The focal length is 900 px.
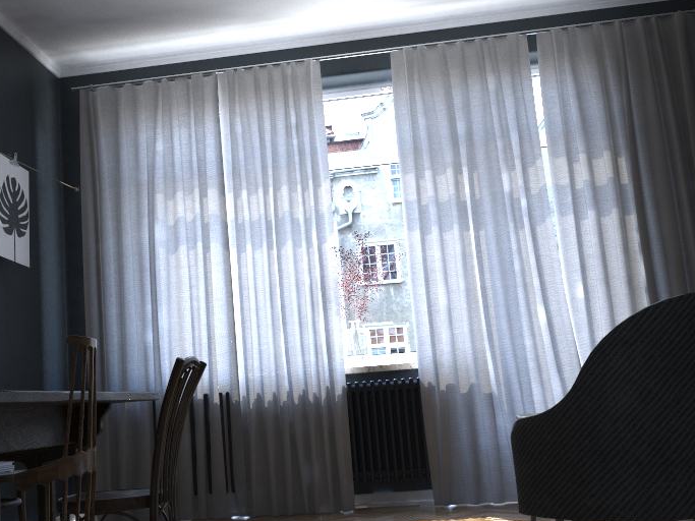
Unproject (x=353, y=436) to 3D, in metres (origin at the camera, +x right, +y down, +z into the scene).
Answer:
(0.03, 1.04, 5.37)

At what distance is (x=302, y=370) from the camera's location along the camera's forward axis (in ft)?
17.8

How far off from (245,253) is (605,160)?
223cm

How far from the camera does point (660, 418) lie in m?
1.91

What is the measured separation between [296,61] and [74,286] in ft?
6.71

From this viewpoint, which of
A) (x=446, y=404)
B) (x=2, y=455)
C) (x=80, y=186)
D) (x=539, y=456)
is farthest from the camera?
(x=80, y=186)

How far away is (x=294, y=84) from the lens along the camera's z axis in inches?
223

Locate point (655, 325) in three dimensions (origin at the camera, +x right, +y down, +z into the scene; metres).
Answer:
(0.63, 0.13, 1.91)

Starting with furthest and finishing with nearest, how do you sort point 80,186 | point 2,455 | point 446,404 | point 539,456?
1. point 80,186
2. point 446,404
3. point 2,455
4. point 539,456

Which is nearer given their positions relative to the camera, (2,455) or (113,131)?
(2,455)

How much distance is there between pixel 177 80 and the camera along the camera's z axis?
5.76 metres

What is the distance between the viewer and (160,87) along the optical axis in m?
5.80

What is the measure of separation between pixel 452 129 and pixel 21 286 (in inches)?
107

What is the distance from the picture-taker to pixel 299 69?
5.71m

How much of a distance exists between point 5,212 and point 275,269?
162cm

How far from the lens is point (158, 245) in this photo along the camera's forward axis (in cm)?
565

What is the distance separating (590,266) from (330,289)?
1521 millimetres

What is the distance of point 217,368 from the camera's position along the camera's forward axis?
5.50 m

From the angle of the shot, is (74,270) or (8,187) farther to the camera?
(74,270)

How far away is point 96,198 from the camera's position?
5.68 m

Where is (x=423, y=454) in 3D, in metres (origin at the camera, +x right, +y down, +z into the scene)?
(0.45, 1.16, 5.48)

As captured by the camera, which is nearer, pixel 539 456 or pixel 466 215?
pixel 539 456

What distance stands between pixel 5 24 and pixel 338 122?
2.18m
